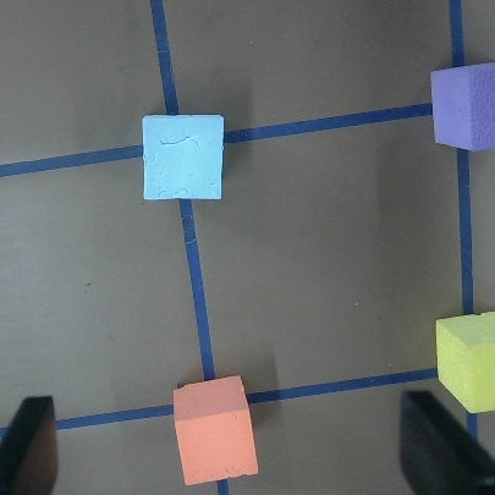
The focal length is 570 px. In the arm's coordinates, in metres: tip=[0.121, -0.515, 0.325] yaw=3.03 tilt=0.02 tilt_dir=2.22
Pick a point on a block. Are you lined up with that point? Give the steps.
Block: pixel (490, 353)
Going straight down, the gripper lands at: (191, 221)
Offset right in the picture ≈ 0.233 m
Offset up in the picture ≈ -0.106 m
Picture right, in the arm's axes = (cos(yaw), sin(yaw)) = (cos(3.03), sin(3.03)) = (-0.994, 0.111)
Picture up, in the arm's axes = (-sin(yaw), cos(yaw)) = (-0.111, -0.994)
Move = offset right × picture right + offset up × picture up = 0.233 × (-0.994, 0.111) + (-0.106) × (-0.111, -0.994) = (-0.220, 0.131) m
Goal = tip + move = (0.121, -0.515) + (-0.220, 0.131) = (-0.099, -0.384) m
Distance to move = √((-0.220)² + 0.131²) = 0.256 m
Lined up (within 0.02 m)? 0.256 ≥ 0.02, so no
